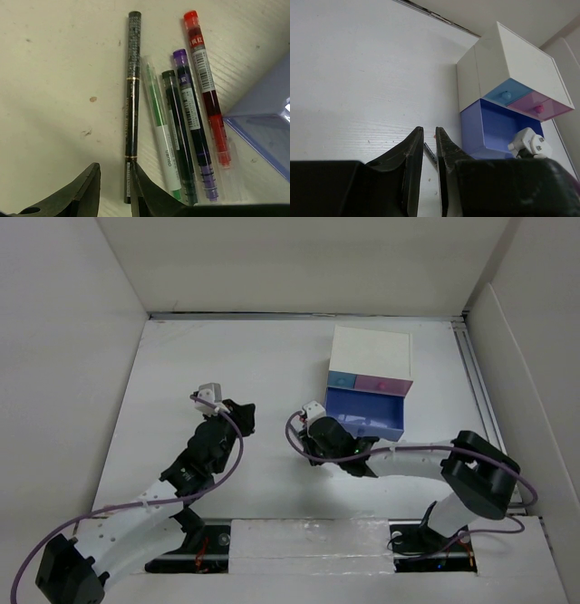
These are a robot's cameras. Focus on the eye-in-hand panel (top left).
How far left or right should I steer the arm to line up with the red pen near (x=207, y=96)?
right: 66 millimetres
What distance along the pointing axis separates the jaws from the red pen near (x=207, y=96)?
45 millimetres
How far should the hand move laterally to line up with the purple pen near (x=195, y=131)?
right: 57 millimetres
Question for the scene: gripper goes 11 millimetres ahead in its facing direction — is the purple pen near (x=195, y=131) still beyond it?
yes
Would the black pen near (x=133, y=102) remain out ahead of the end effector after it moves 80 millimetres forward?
no
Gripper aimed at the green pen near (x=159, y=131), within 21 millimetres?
no
